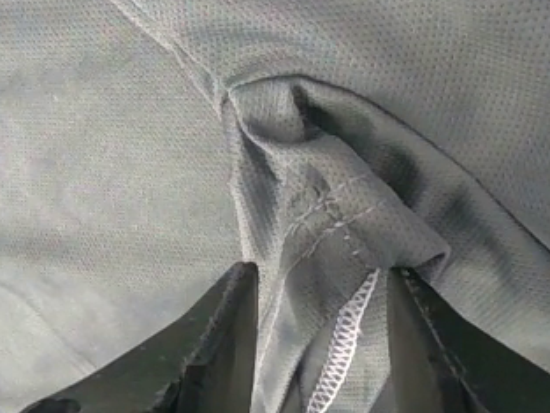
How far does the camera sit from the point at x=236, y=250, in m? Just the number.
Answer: 0.190
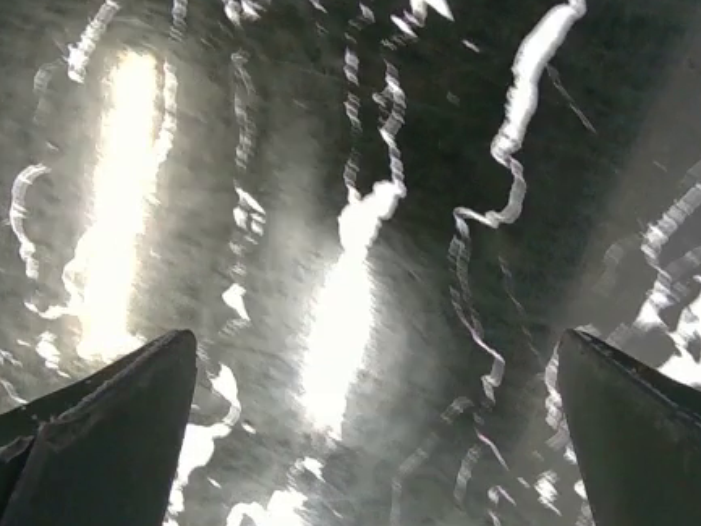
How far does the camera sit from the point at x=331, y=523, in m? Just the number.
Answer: 0.249
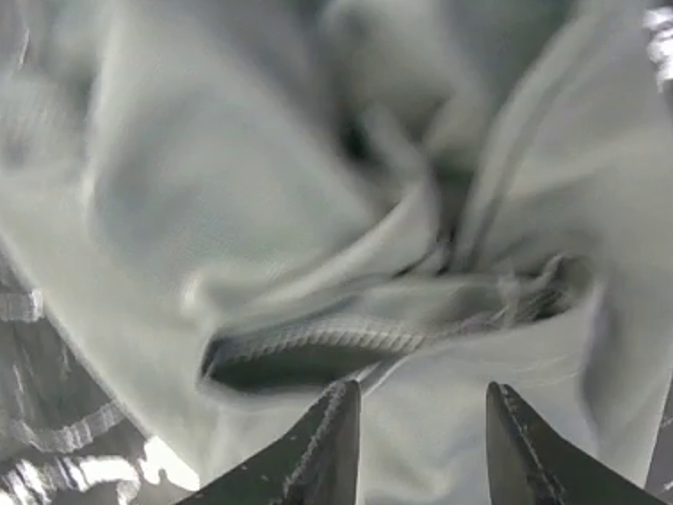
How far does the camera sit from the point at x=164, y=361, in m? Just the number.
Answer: 0.266
